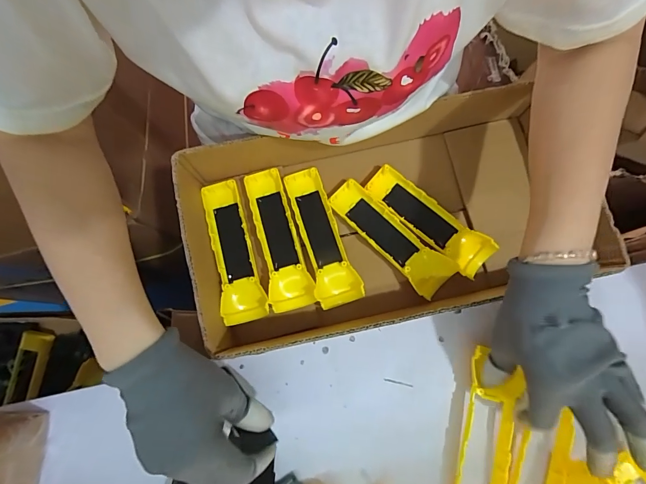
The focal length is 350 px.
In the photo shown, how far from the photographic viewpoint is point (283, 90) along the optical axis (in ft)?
0.881

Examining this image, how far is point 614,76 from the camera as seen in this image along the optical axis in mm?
279

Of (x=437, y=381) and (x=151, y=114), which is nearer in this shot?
(x=437, y=381)

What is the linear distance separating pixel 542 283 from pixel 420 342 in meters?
0.132

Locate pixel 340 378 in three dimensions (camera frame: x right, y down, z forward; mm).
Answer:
(18, 138, 356)

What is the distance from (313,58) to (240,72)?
0.056 metres

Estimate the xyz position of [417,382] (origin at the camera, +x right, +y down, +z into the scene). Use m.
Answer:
(0.095, 0.142, 0.354)

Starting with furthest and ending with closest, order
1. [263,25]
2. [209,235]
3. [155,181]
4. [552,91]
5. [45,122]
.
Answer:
[155,181] → [209,235] → [552,91] → [45,122] → [263,25]

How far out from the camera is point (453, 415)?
0.348m

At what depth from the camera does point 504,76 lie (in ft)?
1.731

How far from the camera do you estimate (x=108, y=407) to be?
36.1cm

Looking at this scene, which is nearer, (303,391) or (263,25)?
(263,25)

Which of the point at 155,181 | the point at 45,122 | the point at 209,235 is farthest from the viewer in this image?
the point at 155,181

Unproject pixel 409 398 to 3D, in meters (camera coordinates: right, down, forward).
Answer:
(0.087, 0.156, 0.351)

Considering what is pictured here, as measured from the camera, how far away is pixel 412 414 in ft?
1.140

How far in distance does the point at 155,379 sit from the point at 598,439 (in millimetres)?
328

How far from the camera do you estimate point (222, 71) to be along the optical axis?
0.839 ft

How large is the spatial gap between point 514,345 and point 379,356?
0.416ft

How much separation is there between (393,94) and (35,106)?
264 millimetres

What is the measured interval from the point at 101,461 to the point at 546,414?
412 millimetres

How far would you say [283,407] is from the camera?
1.145ft

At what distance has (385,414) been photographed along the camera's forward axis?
349 millimetres

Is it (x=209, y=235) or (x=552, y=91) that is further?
(x=209, y=235)
